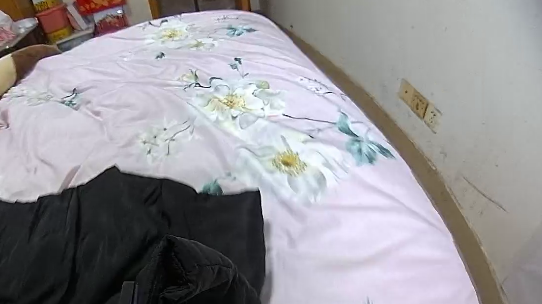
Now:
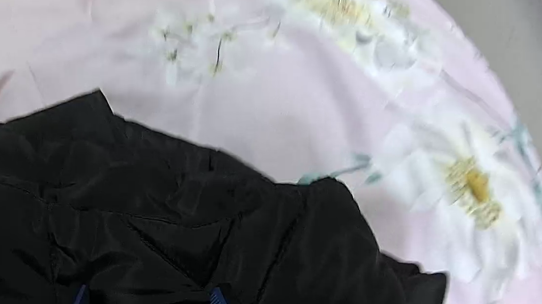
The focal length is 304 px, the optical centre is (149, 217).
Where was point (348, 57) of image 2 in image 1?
[225, 131]
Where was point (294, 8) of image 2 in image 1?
[204, 110]
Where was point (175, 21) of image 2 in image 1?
[148, 135]
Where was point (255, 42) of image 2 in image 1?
[183, 137]
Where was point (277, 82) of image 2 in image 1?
[192, 153]
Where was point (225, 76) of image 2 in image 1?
[171, 157]
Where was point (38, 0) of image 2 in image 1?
[76, 127]
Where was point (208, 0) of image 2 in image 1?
[162, 118]
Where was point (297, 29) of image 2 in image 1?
[202, 125]
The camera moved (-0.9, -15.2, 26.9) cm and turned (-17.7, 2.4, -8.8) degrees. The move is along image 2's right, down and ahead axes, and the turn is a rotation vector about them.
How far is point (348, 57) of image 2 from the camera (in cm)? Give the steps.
Match in image 1: (225, 131)
Lens distortion: too large to triangulate
Estimated depth: about 17.4 cm
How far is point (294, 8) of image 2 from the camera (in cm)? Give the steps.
Match in image 1: (204, 110)
Lens distortion: too large to triangulate
Estimated depth: about 20.7 cm
